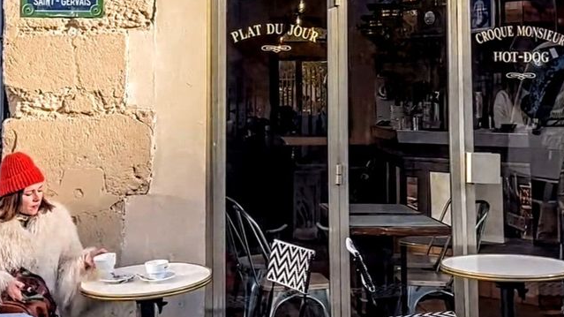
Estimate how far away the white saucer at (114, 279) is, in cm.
439.5
